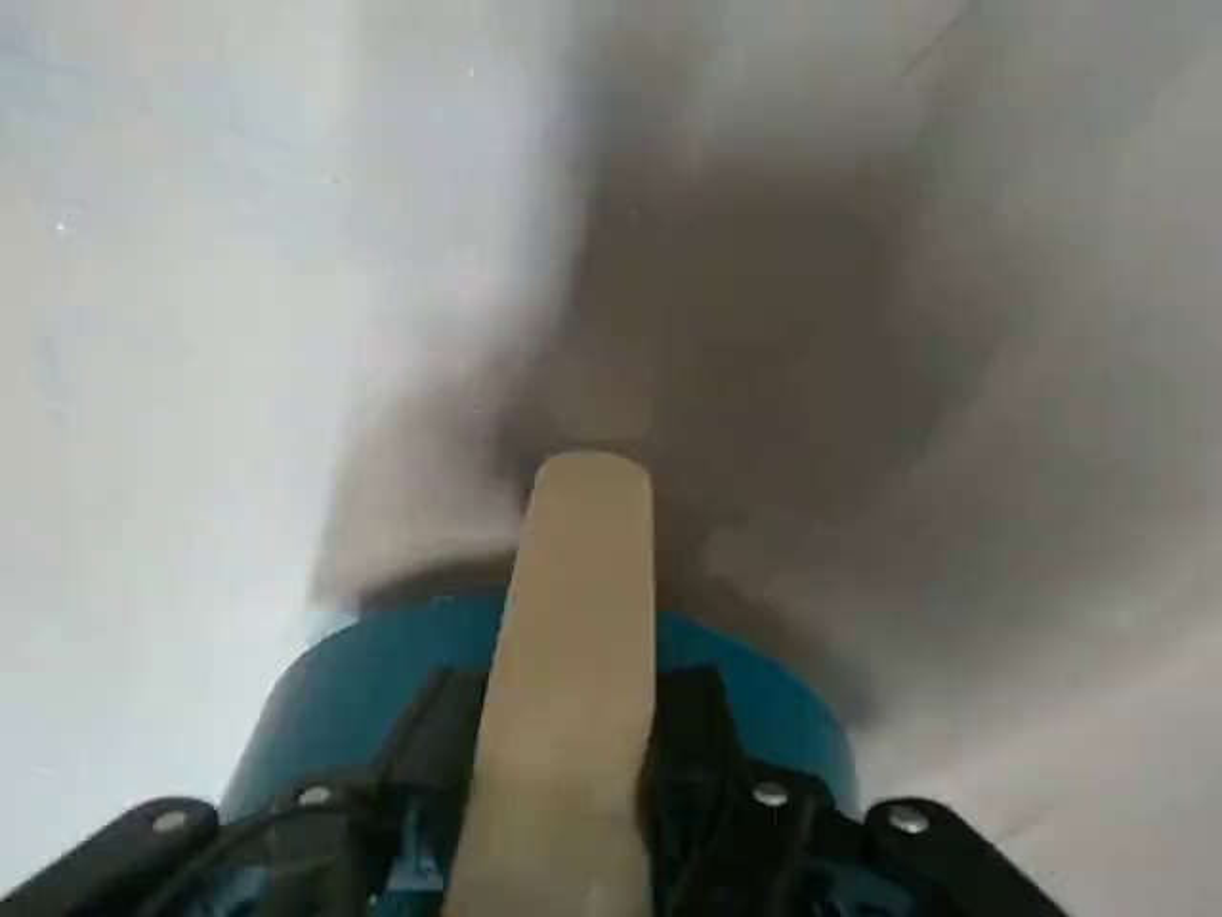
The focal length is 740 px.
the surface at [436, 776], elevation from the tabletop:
0.109m
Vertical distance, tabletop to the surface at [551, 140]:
0.000m
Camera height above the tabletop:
0.159m
